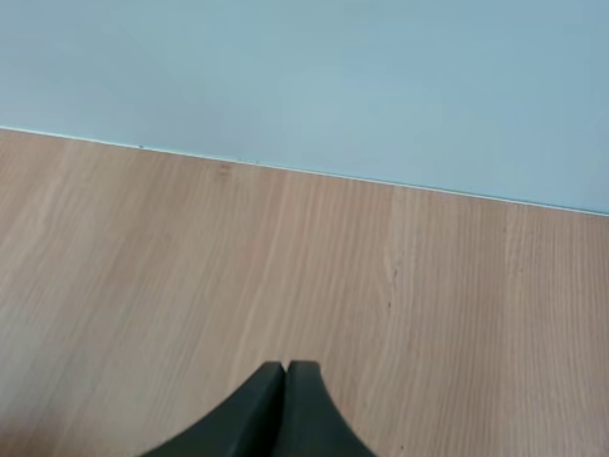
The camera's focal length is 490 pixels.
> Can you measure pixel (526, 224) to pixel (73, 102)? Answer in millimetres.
339 mm
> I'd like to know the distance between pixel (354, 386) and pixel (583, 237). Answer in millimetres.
191 mm
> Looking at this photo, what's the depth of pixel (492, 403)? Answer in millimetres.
274 mm
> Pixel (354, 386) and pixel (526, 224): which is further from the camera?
Pixel (526, 224)
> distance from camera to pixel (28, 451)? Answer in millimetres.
286 mm
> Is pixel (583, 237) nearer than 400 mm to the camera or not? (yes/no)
Yes
